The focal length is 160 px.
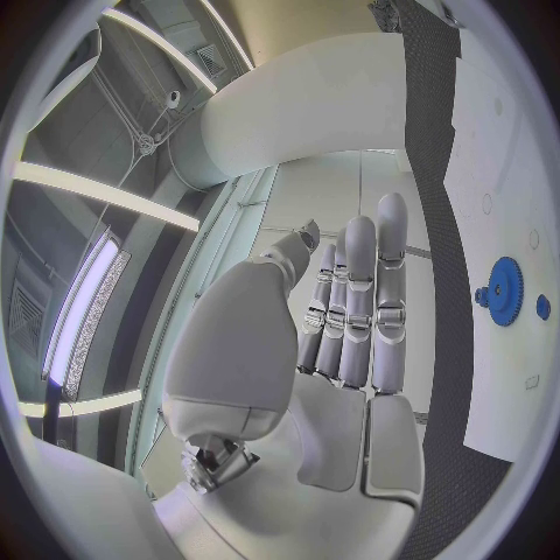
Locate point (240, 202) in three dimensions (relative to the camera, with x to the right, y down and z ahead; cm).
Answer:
(-56.6, -87.1, 203.6)

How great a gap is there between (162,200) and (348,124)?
2090 mm

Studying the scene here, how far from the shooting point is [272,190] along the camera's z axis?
70.68 inches

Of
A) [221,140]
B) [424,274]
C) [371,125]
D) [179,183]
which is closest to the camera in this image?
[371,125]

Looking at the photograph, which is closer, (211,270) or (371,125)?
(371,125)

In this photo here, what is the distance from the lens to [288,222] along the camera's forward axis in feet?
5.04

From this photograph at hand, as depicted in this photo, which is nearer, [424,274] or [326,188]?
[424,274]

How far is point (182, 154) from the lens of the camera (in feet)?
4.85

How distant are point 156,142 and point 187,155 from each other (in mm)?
468

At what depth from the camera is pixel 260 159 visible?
1304 millimetres

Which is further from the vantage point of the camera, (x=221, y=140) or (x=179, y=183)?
(x=179, y=183)

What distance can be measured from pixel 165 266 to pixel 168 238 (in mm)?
303

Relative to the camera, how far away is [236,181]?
1.96m

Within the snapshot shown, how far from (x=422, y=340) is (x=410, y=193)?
1.11 m

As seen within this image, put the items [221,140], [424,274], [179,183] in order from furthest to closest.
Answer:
[179,183]
[221,140]
[424,274]

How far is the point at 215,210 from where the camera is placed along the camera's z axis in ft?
5.87

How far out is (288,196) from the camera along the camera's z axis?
1.67 m

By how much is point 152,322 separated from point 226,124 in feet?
6.01

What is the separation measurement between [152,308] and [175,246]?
2.280ft

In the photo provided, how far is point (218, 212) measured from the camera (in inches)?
73.02

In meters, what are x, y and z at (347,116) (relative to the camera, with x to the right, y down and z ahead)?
(0.425, -0.872, 0.781)

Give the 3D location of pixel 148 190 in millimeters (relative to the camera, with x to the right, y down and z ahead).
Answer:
(-1933, -1057, 1686)

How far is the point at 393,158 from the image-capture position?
136.7 cm
